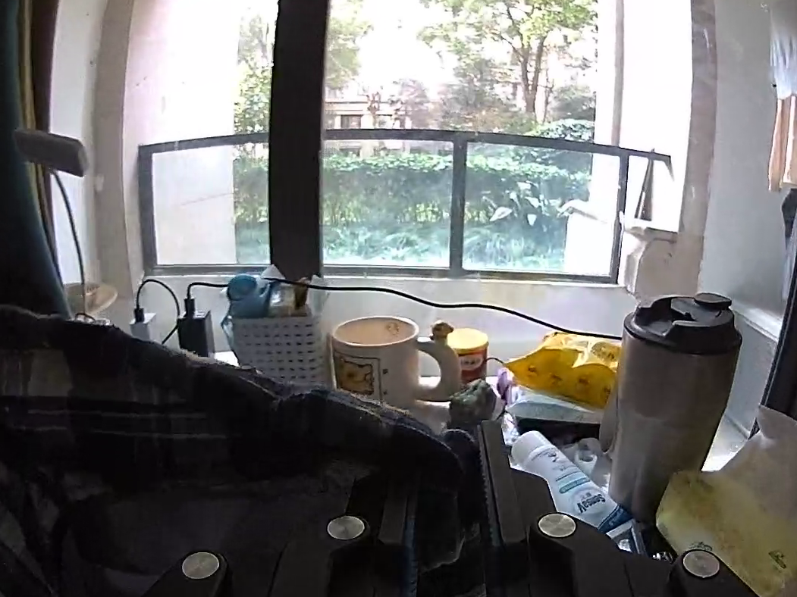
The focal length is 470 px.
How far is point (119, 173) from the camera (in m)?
1.657
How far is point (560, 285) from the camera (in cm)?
213.9
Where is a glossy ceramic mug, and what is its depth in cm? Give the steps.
Position in the image: (374, 351)
Endpoints: (333, 362), (459, 362)
Span in the image = 459 - 333 = 126 px
Physical span: about 13.1 cm
Depth = focal length * physical span / span in the image = 470 * 13.1 / 126 = 48.9 cm
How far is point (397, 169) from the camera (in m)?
1.975
